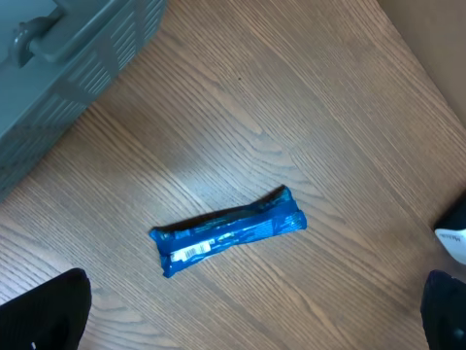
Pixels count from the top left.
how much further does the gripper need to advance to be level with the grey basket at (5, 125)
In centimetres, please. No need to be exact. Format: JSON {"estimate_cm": 9}
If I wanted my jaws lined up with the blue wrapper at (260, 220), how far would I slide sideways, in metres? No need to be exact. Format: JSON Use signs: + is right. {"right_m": 0.01}
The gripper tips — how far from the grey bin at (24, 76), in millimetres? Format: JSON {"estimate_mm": 159}
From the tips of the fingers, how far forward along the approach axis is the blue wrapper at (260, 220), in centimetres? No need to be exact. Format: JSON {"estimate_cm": 26}
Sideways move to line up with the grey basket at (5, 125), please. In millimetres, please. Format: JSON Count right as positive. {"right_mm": -127}
